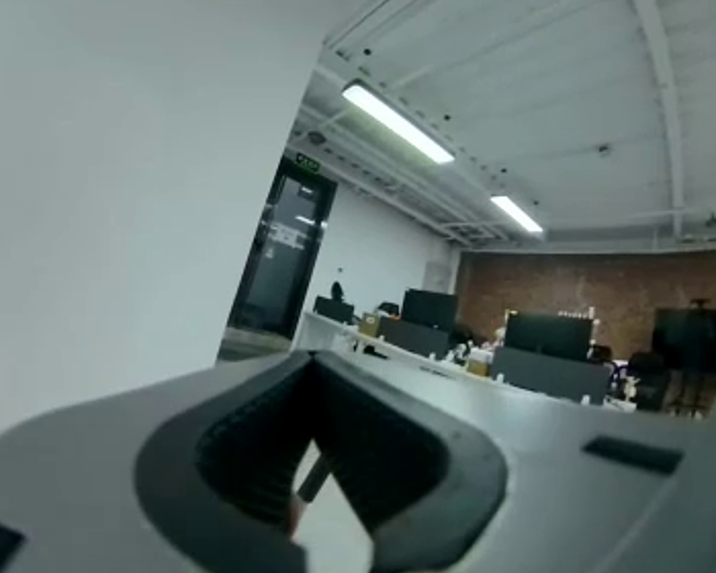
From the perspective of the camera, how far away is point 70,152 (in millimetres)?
628

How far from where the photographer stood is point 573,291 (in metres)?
4.242

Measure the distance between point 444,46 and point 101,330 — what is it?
2.404m

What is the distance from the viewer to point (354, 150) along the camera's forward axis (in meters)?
3.143

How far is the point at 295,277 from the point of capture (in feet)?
13.145

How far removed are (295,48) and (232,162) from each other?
2.007ft

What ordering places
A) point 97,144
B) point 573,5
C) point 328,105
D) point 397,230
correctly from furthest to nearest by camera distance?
point 397,230 > point 328,105 > point 573,5 > point 97,144

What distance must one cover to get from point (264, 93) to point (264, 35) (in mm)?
266

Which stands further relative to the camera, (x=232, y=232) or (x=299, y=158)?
(x=299, y=158)

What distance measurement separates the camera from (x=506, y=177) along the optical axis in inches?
130.02

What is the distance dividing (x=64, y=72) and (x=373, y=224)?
420.2cm

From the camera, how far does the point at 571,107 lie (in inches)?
74.92

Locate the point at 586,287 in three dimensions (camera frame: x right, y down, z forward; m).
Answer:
(3.289, 0.170, 4.127)

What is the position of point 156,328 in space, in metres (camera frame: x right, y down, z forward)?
(-0.654, 0.169, 0.919)

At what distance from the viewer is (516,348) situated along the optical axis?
2.081 metres

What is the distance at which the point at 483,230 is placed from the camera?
4.814 meters

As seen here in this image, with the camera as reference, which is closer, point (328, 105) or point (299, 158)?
point (328, 105)

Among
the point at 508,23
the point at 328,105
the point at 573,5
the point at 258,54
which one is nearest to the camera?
the point at 258,54

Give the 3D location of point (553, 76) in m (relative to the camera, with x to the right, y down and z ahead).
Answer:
(1.420, -1.342, 1.660)

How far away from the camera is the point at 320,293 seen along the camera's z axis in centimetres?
417.3

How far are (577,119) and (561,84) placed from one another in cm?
45.4

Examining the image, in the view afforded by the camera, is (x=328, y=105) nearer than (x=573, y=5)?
No

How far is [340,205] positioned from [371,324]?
1817mm
